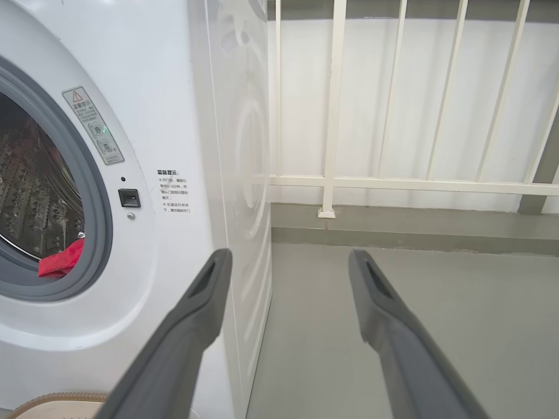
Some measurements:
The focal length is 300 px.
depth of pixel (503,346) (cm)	70.6
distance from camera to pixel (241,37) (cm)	42.3
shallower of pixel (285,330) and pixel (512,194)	pixel (285,330)
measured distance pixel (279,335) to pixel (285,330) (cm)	2.7
